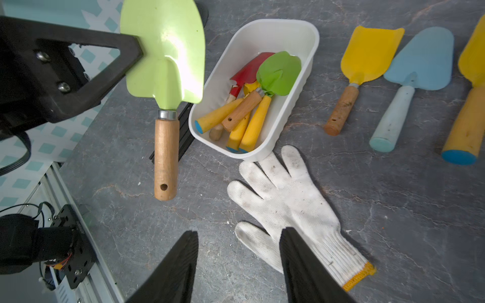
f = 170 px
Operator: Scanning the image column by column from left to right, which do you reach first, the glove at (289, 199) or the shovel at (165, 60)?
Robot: the shovel
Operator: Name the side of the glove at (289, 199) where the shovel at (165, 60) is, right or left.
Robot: left
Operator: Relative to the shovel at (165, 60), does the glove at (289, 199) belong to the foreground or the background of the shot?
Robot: the background
